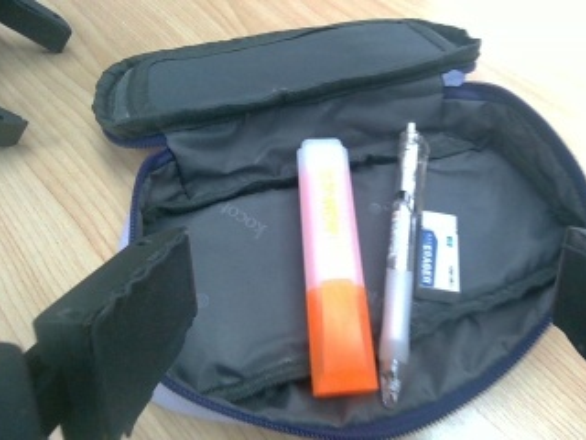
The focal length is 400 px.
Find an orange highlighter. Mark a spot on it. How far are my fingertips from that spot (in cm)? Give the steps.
Where the fingertips would meet: pixel (369, 242), depth: about 11.2 cm
Orange highlighter: pixel (334, 275), depth: about 16.3 cm
Forward = object depth - fingertip depth = 16.3 - 11.2 = 5.1 cm
Right of the fingertips: about -1.0 cm
Down from the fingertips: about 1.7 cm
Straight-line distance = sqrt(forward^2 + right^2 + down^2) = sqrt(5.1^2 + (-1.0)^2 + 1.7^2) = 5.5 cm
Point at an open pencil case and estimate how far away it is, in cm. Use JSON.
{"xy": [226, 239], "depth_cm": 18.9}
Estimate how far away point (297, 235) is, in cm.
19.4
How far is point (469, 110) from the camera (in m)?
0.23
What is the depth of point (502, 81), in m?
0.28
